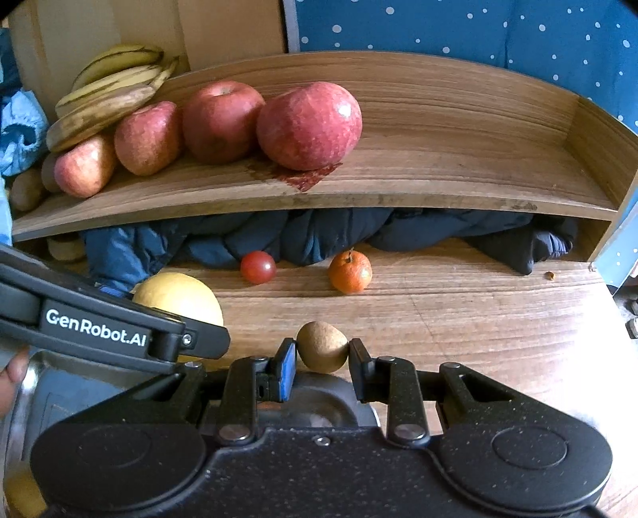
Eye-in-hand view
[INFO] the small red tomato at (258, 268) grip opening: 2.6 cm
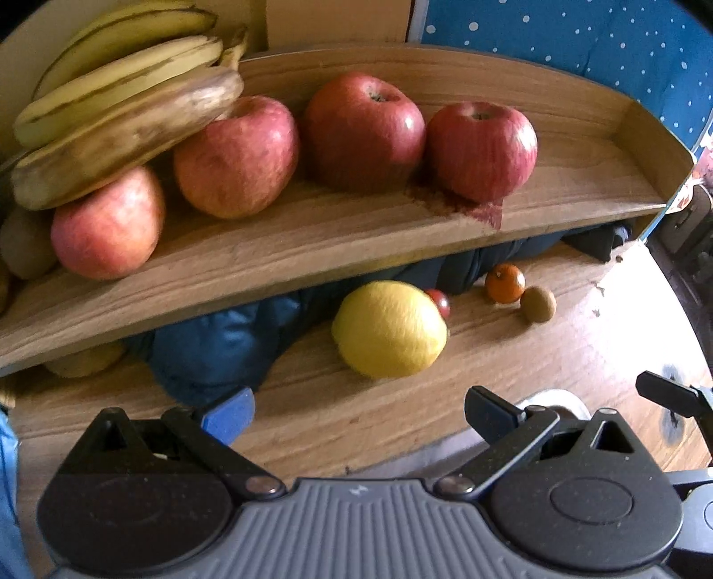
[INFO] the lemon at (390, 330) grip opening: 5.7 cm
